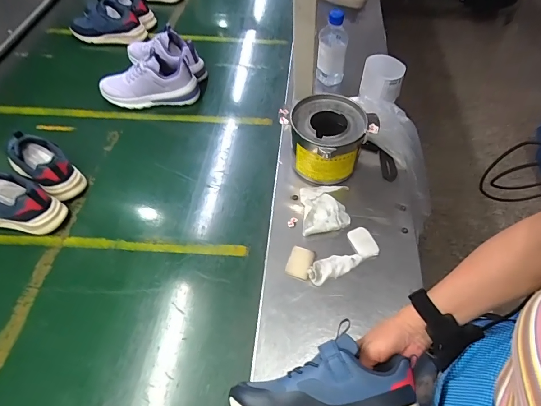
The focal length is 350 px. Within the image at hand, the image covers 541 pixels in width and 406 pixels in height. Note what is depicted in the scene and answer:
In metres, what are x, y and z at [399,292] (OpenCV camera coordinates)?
(0.211, 0.147, 0.543)

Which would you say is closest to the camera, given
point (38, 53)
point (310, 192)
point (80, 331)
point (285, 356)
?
point (285, 356)

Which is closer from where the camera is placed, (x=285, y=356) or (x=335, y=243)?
(x=285, y=356)

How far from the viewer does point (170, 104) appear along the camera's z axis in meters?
0.875

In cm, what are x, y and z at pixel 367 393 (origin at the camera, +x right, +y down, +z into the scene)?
(10.2, 19.9, 34.8)

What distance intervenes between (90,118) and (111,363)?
1.857ft

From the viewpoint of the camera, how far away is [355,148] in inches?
24.37

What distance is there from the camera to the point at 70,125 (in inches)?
33.58

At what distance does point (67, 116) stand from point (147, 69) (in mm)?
220

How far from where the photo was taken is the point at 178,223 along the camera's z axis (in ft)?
2.196

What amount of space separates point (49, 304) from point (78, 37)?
0.772 metres

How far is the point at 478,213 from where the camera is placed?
1.380 metres

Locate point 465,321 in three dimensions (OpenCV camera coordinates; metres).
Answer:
(0.222, 0.135, 0.371)

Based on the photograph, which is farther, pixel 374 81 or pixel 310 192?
pixel 374 81

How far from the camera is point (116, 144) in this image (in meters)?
0.806

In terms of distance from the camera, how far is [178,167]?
2.461 feet

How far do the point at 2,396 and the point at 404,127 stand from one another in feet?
2.661

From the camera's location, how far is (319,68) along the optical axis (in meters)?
0.842

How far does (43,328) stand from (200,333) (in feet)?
0.802

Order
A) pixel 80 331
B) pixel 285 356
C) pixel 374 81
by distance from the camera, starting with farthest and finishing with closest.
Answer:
pixel 374 81 → pixel 80 331 → pixel 285 356

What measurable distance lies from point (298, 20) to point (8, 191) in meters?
0.575

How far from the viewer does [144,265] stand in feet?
2.061

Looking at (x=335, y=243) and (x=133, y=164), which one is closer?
(x=335, y=243)
